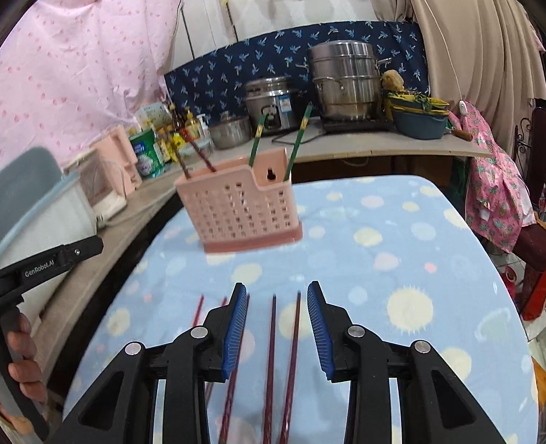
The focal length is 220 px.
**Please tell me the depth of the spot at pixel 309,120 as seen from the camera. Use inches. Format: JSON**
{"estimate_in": 43.1}

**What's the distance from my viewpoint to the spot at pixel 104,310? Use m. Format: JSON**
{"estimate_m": 0.350}

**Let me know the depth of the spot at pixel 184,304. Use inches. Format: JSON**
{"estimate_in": 12.3}

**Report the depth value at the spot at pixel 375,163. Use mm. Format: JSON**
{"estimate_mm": 710}

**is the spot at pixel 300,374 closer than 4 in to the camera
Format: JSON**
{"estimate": false}

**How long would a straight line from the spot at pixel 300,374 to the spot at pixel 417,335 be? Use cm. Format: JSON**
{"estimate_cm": 13.8}

